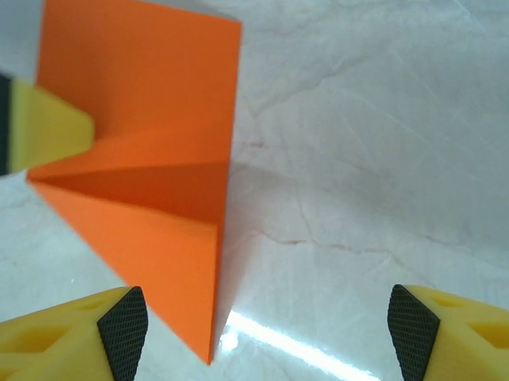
**Question:** What 3D move, in the hand's own frame, puts the fingertips on the paper at (146,141)? Answer in millimetres. Return JSON. Positive means right and down and forward.
**Answer:** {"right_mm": -62, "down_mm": -11, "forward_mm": 98}

